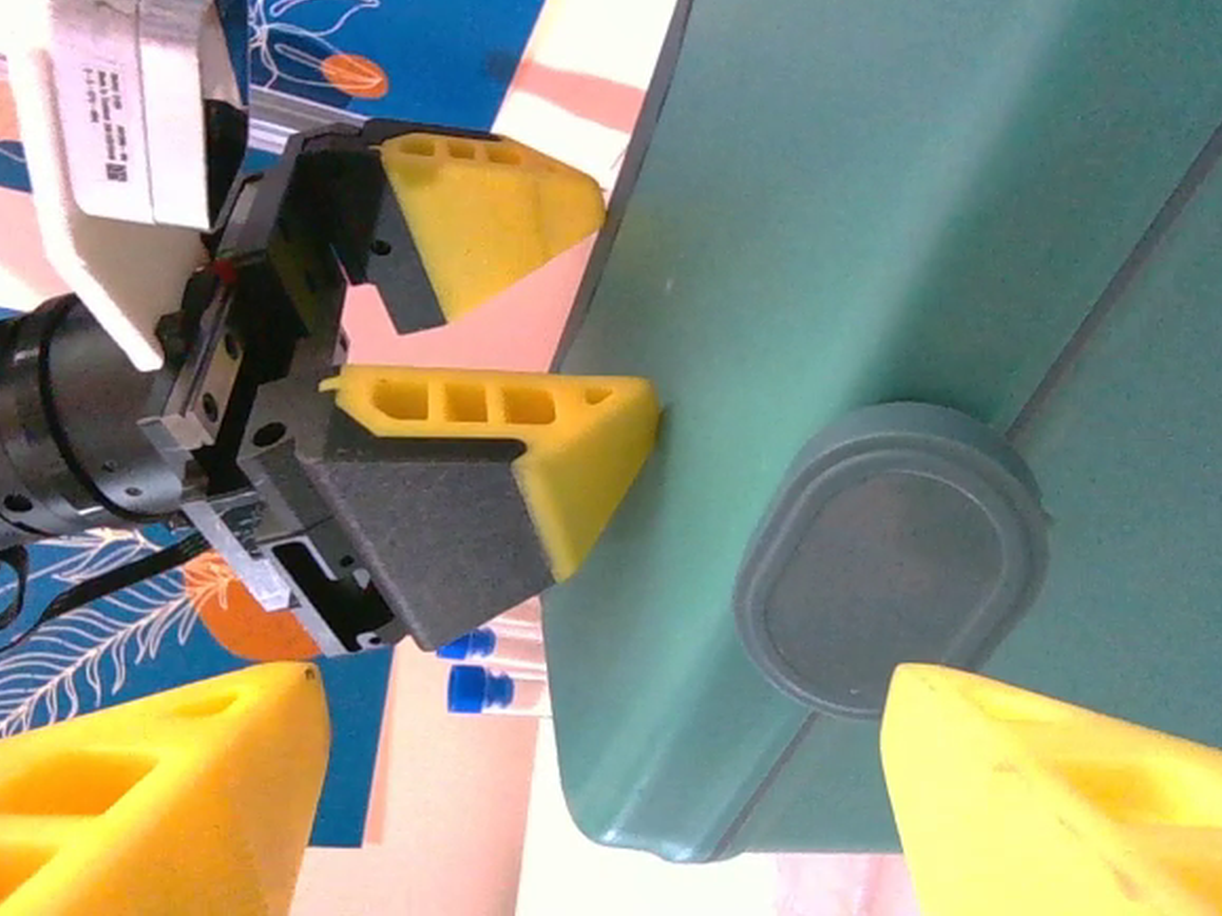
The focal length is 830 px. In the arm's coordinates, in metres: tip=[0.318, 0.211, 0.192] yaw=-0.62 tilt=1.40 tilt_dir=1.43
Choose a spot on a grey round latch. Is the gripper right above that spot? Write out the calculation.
Grey round latch: pixel (898, 551)
Spot straight below the gripper: (833, 730)
Offset right in the image ≈ 0.003 m
Offset up in the image ≈ 0.025 m
Image right, in the arm's axes = (cos(yaw), sin(yaw)) = (cos(-0.62), sin(-0.62)) = (0.814, -0.581)
Image up, in the arm's axes = (-sin(yaw), cos(yaw)) = (0.581, 0.814)
Move = offset right * image right + offset up * image up = 0.003 * (0.814, -0.581) + 0.025 * (0.581, 0.814) = (0.017, 0.019) m
Target = tip + move = (0.318, 0.211) + (0.017, 0.019) = (0.335, 0.230) m
Distance to move = sqrt(0.017^2 + 0.019^2) = 0.025 m
Lined up (within 0.02 m)? 0.025 >= 0.02, so no
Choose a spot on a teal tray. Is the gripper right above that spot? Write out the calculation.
Teal tray: pixel (959, 172)
Spot straight below the gripper: (833, 730)
Offset right in the image ≈ 0.042 m
Offset up in the image ≈ 0.057 m
Image right, in the arm's axes = (cos(yaw), sin(yaw)) = (cos(-0.62), sin(-0.62)) = (0.814, -0.581)
Image up, in the arm's axes = (-sin(yaw), cos(yaw)) = (0.581, 0.814)
Move = offset right * image right + offset up * image up = 0.042 * (0.814, -0.581) + 0.057 * (0.581, 0.814) = (0.067, 0.022) m
Target = tip + move = (0.318, 0.211) + (0.067, 0.022) = (0.385, 0.233) m
Distance to move = sqrt(0.067^2 + 0.022^2) = 0.071 m
Lined up (within 0.02 m)? 0.071 >= 0.02, so no
